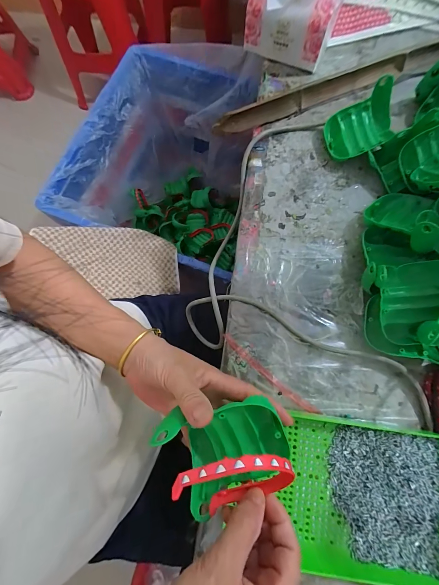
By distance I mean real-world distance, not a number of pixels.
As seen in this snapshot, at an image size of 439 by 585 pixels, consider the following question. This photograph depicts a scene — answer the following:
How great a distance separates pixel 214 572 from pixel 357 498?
0.681ft

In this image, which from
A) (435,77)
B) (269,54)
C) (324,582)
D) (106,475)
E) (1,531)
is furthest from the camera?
(269,54)

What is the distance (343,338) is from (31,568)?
0.356 metres

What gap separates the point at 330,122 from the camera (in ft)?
1.285

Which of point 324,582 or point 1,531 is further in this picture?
point 324,582

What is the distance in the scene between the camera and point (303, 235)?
0.383 m

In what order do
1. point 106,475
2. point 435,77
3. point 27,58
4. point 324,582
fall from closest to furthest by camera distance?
point 106,475, point 324,582, point 435,77, point 27,58

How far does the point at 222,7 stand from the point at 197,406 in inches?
50.48

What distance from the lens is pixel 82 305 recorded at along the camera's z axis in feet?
0.920

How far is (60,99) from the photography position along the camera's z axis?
1.226 metres

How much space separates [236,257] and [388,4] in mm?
496

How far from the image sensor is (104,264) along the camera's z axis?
2.051 feet

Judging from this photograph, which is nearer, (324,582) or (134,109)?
(324,582)

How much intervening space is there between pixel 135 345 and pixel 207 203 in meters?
0.820

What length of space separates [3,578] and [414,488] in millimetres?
365

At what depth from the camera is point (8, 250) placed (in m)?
0.244

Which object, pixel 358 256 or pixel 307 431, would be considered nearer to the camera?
pixel 307 431

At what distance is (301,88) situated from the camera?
0.385 m

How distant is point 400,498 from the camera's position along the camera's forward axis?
288 mm

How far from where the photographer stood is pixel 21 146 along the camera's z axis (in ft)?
4.733

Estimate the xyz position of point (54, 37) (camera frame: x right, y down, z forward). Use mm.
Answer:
(-620, -958, 984)

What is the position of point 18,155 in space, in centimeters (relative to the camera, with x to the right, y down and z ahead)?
(-112.8, -77.2, 147.3)

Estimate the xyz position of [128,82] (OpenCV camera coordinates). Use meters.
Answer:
(-0.256, -0.590, 0.736)
